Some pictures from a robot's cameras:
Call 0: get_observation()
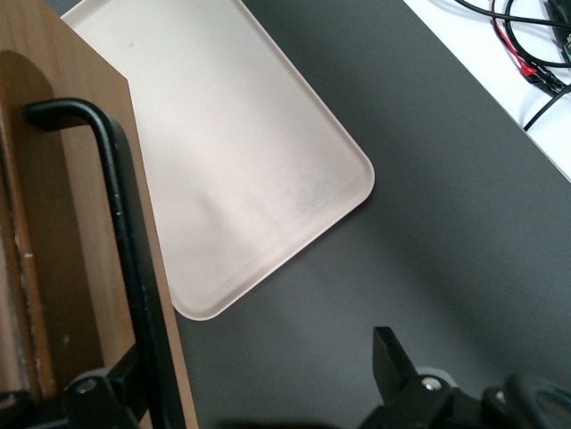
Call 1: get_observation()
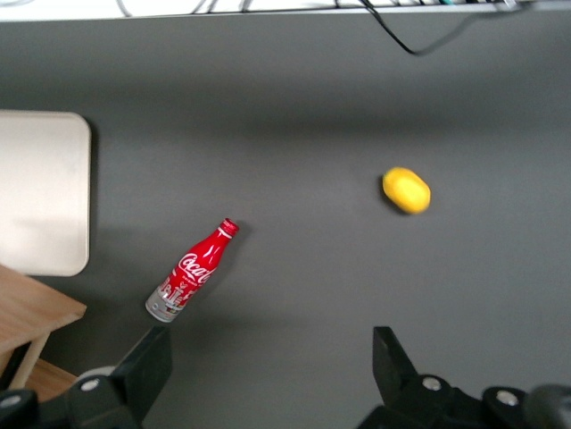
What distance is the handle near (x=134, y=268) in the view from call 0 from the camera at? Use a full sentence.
The camera is separated from the handle near (x=134, y=268) in the view from call 0 by 11.5 centimeters.
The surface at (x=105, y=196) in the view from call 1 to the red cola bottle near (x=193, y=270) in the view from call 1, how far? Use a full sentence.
The Euclidean distance from the surface at (x=105, y=196) in the view from call 1 to the red cola bottle near (x=193, y=270) in the view from call 1 measures 20.6 centimeters.
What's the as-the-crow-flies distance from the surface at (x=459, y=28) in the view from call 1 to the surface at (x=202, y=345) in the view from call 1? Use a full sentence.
The actual distance between the surface at (x=459, y=28) in the view from call 1 and the surface at (x=202, y=345) in the view from call 1 is close to 67.9 centimeters.
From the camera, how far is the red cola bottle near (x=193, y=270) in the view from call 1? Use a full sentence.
The estimated depth of the red cola bottle near (x=193, y=270) in the view from call 1 from the camera is 52.8 centimeters.
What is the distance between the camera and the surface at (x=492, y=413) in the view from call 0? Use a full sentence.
From where the picture was taken, the surface at (x=492, y=413) in the view from call 0 is about 8.7 centimeters away.
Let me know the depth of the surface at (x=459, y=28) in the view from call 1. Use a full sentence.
The surface at (x=459, y=28) in the view from call 1 has a depth from the camera of 56.0 centimeters.
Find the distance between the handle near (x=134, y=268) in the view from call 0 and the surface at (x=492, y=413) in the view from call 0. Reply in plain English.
Straight-line distance, the handle near (x=134, y=268) in the view from call 0 to the surface at (x=492, y=413) in the view from call 0: 11.2 centimeters.
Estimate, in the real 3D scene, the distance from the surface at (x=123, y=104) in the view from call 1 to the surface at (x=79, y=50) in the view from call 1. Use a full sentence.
As the crow flies, the surface at (x=123, y=104) in the view from call 1 to the surface at (x=79, y=50) in the view from call 1 is 11.4 centimeters.
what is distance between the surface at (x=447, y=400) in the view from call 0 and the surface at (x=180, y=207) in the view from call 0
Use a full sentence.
The surface at (x=447, y=400) in the view from call 0 and the surface at (x=180, y=207) in the view from call 0 are 35.3 centimeters apart.
